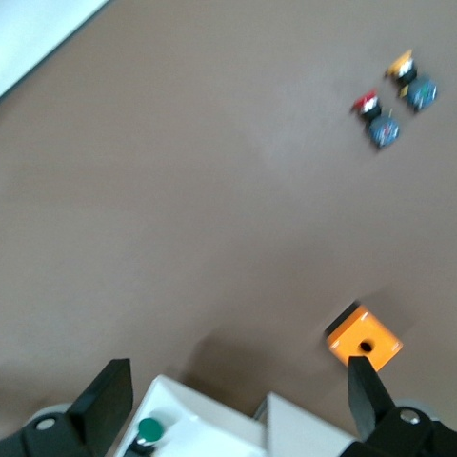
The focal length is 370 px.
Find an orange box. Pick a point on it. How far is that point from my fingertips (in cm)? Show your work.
Where the fingertips would meet: pixel (239, 364), depth ≈ 16.4 cm
Orange box: pixel (355, 333), depth ≈ 53.5 cm
Ahead = object depth - fingertip depth = 53.5 - 16.4 = 37.1 cm
Right of the fingertips ≈ 14.4 cm
Down from the fingertips ≈ 9.1 cm
Total distance = √(ahead² + right² + down²) = √(37.1² + 14.4² + 9.1²) = 40.8 cm
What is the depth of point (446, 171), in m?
0.566
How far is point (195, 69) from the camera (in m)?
0.558
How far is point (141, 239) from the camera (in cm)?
59.0
